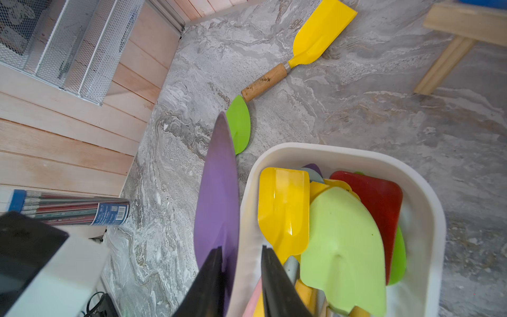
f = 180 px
In gripper terms, how much left/right and up/down until the tool tip points at the yellow shovel at (331, 17), in cm? Count left and up as positive.
=> -12.7, +14.2
pointing at the light green blade at (238, 115): required horizontal and vertical move
Use cm. Use signs: + is left and up.
=> +1.2, +0.6
By how much should the gripper move forward to bring its tips level with the yellow shovel at (331, 17), in cm?
=> 25.5
Along the direction of approach, how far does the light green blade at (238, 115) lie ahead of the tips, in cm?
=> 26.0
